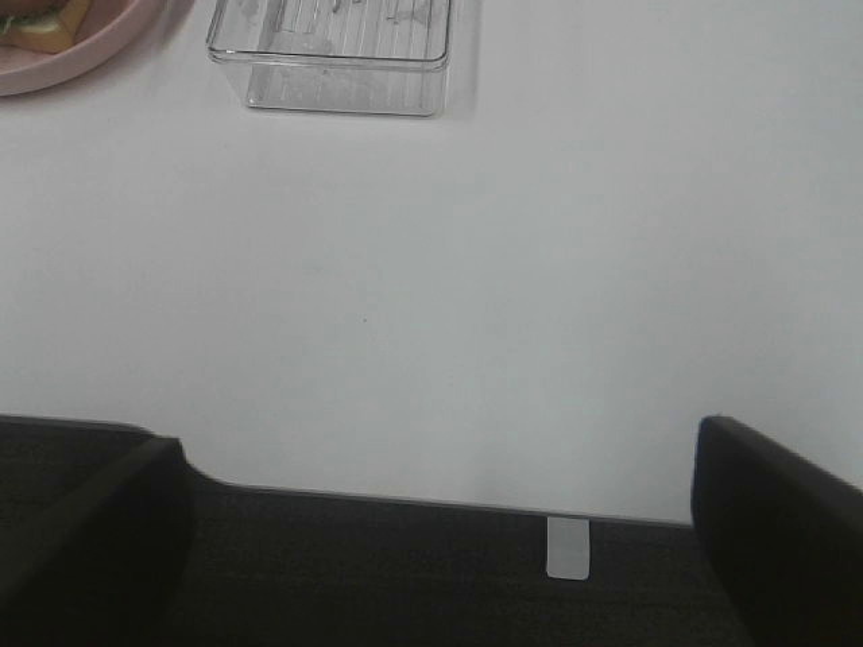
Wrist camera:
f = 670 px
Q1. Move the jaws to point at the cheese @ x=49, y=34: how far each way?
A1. Translate 22.6cm left and 7.5cm up.

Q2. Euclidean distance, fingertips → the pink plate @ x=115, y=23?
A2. I'd put it at 39.5cm.

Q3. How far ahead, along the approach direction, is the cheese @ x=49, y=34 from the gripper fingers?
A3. Around 34.8cm to go.

